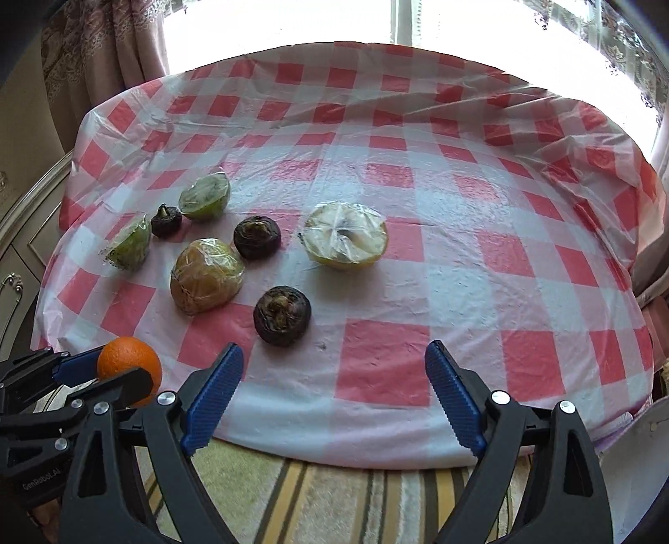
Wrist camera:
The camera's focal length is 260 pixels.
camera to the surface at column 396, row 277 distance pls
Reply in plain English.

Seen from the camera, the surface at column 396, row 277 lies at a depth of 19 cm.

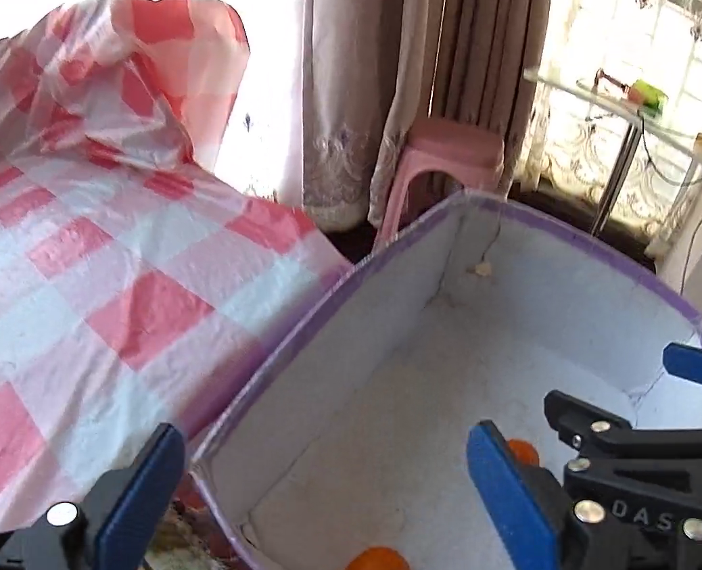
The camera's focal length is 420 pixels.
camera to the surface at column 76, row 301 distance pls
Reply in plain English.

Seen from the camera, the surface at column 76, row 301 lies at a depth of 21 cm.

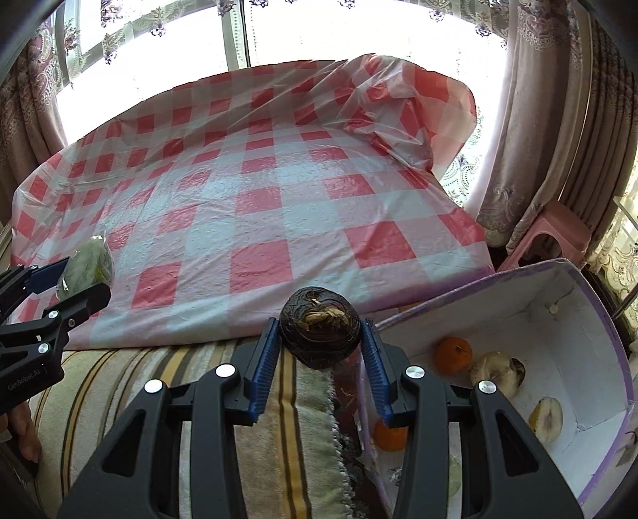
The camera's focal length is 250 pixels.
camera to the surface at column 127, row 290 distance pls
Reply in plain English.

Seen from the camera, the surface at column 127, row 290 lies at a depth of 20 cm.

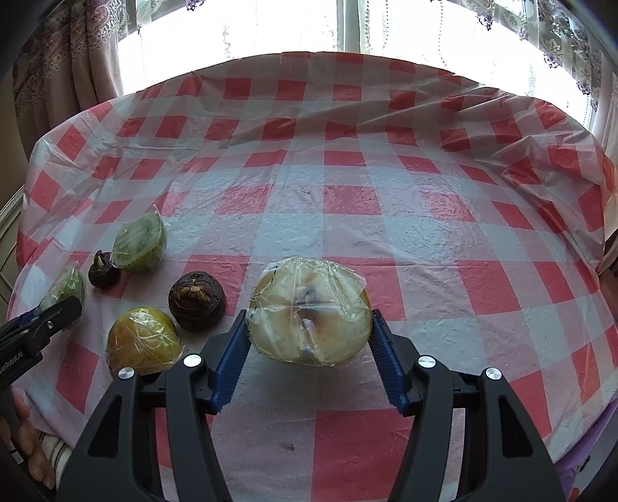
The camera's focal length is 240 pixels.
camera to the surface at column 230, row 374 distance pls
Reply in plain English.

Seen from the camera, the surface at column 230, row 374 lies at a depth of 8 cm.

